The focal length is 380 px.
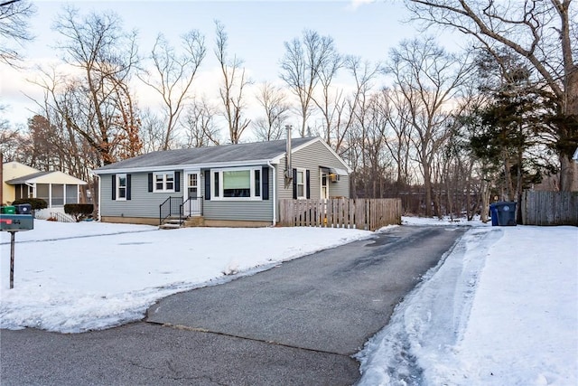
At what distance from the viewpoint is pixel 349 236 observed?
1241 centimetres

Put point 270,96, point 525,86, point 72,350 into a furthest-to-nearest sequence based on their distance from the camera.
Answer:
point 270,96 > point 525,86 > point 72,350

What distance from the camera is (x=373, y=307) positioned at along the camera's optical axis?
4.82 meters

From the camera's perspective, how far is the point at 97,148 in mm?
29781

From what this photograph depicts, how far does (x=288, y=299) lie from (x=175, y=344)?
1.89 metres

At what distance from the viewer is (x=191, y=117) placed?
127 feet

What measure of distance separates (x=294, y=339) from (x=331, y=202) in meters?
11.1

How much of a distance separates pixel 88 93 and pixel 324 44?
20.3 metres

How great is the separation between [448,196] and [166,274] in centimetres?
2541

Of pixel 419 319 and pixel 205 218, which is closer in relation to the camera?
pixel 419 319

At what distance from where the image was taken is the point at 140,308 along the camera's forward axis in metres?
4.91

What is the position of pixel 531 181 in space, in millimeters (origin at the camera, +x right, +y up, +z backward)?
(12334, 597, -19156)

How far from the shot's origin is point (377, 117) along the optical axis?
111ft

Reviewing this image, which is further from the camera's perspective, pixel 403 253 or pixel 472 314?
pixel 403 253

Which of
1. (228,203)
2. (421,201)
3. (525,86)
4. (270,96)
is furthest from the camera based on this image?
(270,96)

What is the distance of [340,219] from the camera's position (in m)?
14.5

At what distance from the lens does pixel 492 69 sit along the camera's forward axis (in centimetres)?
1861

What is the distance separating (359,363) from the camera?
325 centimetres

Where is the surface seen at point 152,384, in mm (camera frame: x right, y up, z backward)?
(-1056, -1477, -2906)

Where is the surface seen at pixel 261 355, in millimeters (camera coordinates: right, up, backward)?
(-252, -1485, -3439)

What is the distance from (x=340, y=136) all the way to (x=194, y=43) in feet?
52.1

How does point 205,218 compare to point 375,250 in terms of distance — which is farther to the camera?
point 205,218

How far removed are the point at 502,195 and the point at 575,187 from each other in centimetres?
1239
